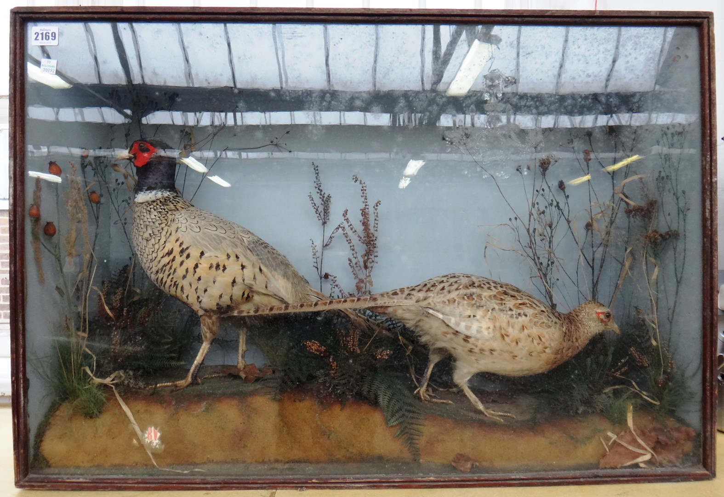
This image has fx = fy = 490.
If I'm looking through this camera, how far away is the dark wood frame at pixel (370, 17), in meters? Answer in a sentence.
Along the camera's viewing axis, the dark wood frame at pixel (370, 17) is 0.65 m out.
